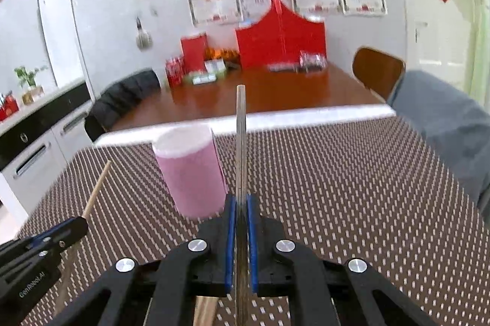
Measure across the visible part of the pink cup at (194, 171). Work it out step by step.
Physical size ≈ 7.5 cm
Edges: (164, 180), (220, 165)
Size in the image = √((220 - 164)² + (180 - 165)²) = 58 px
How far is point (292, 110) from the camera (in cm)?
57.5
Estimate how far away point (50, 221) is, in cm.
31.7
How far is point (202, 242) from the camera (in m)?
0.080
